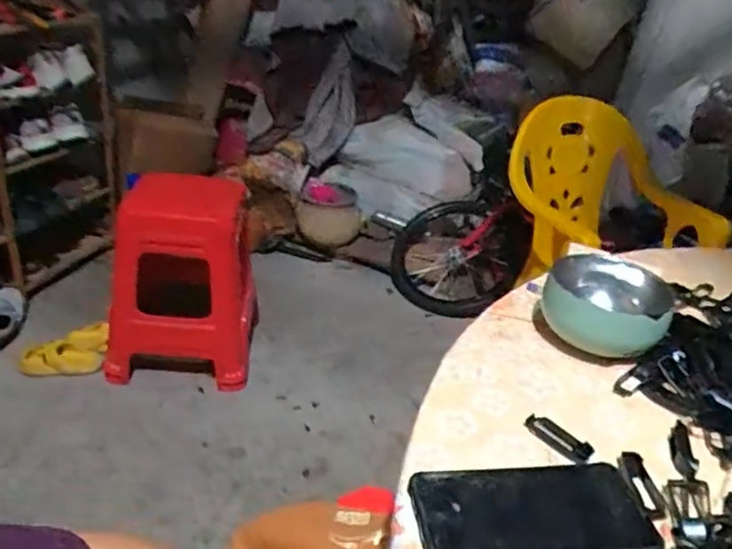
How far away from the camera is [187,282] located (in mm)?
1493

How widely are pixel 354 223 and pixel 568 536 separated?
1.97m

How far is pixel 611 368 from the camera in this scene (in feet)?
1.86

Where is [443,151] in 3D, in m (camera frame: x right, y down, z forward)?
(0.306, -0.485, 2.316)

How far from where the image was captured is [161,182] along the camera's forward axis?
4.690 feet

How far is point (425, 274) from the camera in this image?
86.84 inches

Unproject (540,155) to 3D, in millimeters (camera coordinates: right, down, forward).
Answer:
(496, -340, 1669)

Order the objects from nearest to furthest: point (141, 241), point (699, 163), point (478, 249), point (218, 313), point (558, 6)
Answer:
point (141, 241)
point (218, 313)
point (699, 163)
point (478, 249)
point (558, 6)

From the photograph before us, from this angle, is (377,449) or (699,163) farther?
(699,163)

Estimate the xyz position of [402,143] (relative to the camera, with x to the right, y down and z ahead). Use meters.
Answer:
(0.146, -0.518, 2.324)

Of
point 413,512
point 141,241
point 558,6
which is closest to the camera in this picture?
point 413,512

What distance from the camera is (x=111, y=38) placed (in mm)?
2279

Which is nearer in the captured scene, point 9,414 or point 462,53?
point 9,414

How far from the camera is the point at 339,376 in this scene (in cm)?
172.9

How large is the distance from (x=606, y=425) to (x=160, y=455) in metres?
1.21

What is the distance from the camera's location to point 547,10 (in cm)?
244.0

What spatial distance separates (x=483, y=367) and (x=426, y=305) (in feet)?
5.58

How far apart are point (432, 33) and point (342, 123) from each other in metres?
0.52

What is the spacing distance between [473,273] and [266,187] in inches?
35.47

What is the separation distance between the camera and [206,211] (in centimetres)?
142.3

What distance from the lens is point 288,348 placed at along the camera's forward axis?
1903 mm

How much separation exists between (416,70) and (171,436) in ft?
5.89

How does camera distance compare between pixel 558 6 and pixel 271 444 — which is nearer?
pixel 271 444
